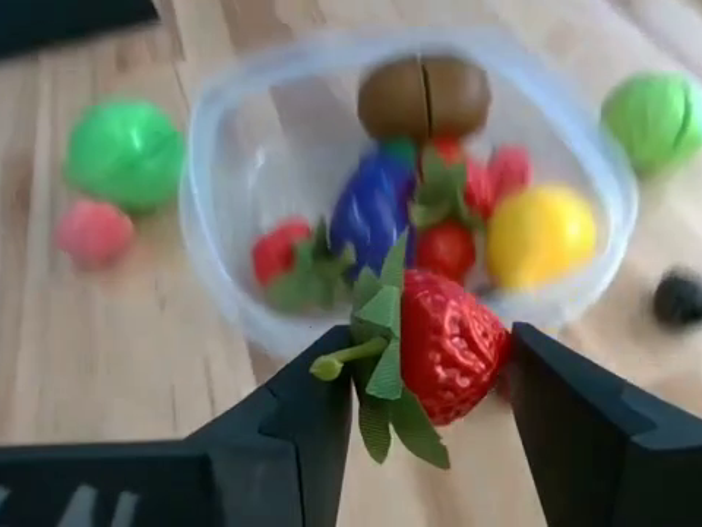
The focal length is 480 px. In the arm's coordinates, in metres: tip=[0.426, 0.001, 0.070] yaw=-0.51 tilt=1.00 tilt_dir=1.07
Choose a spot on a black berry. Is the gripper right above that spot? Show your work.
Black berry: pixel (685, 297)
Spot straight below the gripper: (435, 347)
Offset right in the image ≈ 0.109 m
Offset up in the image ≈ 0.055 m
Image right, in the arm's axes = (cos(yaw), sin(yaw)) = (cos(-0.51), sin(-0.51)) = (0.873, -0.488)
Image up, in the arm's axes = (-sin(yaw), cos(yaw)) = (0.488, 0.873)
Move = offset right · image right + offset up · image up = 0.109 · (0.873, -0.488) + 0.055 · (0.488, 0.873) = (0.122, -0.005) m
Target = tip + move = (0.426, 0.001) + (0.122, -0.005) = (0.548, -0.004) m
Length of the move = √(0.122² + (-0.005)²) = 0.122 m
Lined up (within 0.02 m)? 0.122 ≥ 0.02, so no
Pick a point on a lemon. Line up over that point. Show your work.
Lemon: pixel (543, 224)
Spot straight below the gripper: (435, 347)
Offset right in the image ≈ 0.045 m
Offset up in the image ≈ 0.067 m
Image right, in the arm's axes = (cos(yaw), sin(yaw)) = (cos(-0.51), sin(-0.51)) = (0.873, -0.488)
Image up, in the arm's axes = (-sin(yaw), cos(yaw)) = (0.488, 0.873)
Move = offset right · image right + offset up · image up = 0.045 · (0.873, -0.488) + 0.067 · (0.488, 0.873) = (0.072, 0.037) m
Target = tip + move = (0.426, 0.001) + (0.072, 0.037) = (0.498, 0.038) m
Length of the move = √(0.072² + 0.037²) = 0.081 m
Already lined up (within 0.02 m)? 0.081 ≥ 0.02, so no
